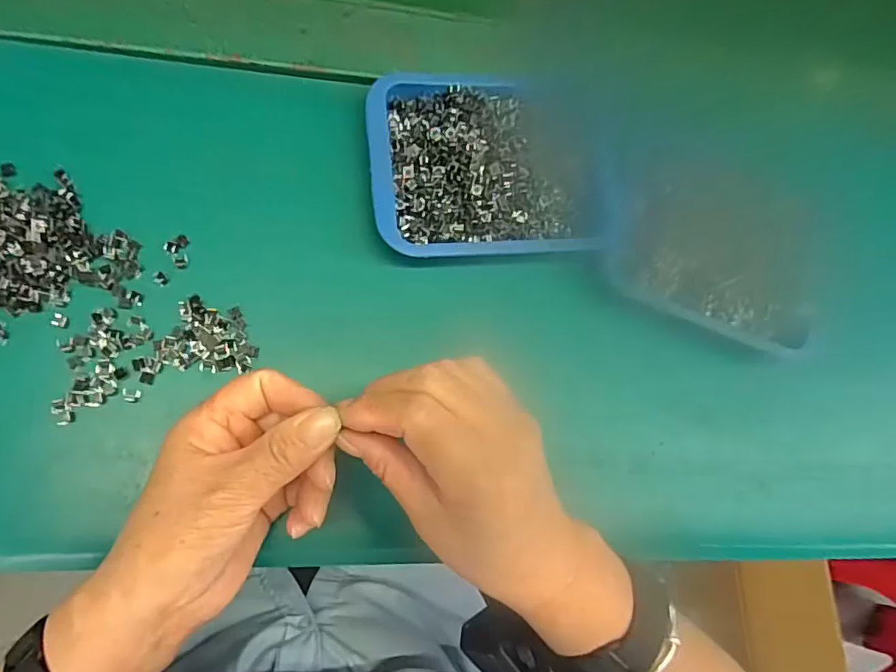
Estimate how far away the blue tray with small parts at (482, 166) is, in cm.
33.8
